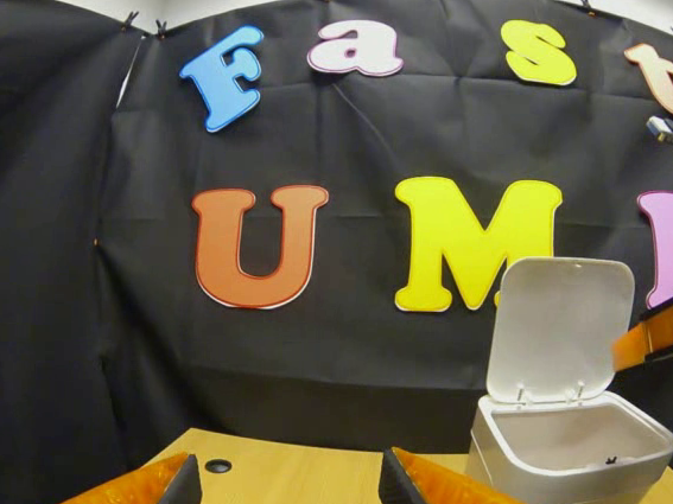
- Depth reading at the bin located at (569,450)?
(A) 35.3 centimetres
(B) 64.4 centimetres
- (A) 35.3 centimetres
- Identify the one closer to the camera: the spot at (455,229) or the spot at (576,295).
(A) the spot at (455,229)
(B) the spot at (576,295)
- (B) the spot at (576,295)
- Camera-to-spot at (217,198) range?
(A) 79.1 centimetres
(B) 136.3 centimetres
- (A) 79.1 centimetres
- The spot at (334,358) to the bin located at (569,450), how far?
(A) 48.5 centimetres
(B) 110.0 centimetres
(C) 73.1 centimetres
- (A) 48.5 centimetres
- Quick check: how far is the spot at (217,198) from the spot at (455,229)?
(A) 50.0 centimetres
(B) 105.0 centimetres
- (A) 50.0 centimetres
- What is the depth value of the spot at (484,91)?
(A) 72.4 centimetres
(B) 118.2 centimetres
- (A) 72.4 centimetres
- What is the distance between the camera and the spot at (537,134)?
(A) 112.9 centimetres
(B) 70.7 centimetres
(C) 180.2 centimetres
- (B) 70.7 centimetres
